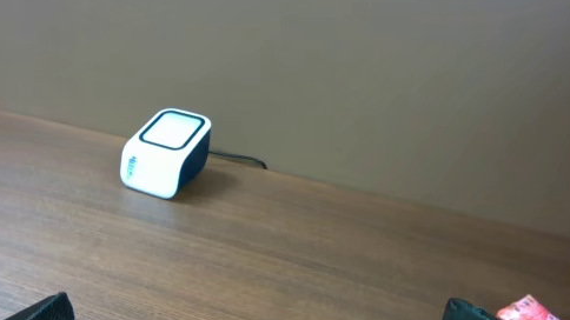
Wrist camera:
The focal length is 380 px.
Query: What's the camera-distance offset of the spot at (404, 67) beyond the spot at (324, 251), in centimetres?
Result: 10.4
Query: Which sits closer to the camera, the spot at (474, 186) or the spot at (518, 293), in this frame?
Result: spot at (518, 293)
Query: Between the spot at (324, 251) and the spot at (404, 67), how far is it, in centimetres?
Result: 28.7
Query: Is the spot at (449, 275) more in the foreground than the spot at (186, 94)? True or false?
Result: true
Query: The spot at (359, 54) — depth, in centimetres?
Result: 56.2
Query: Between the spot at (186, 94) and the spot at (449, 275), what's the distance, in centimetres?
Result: 46.3
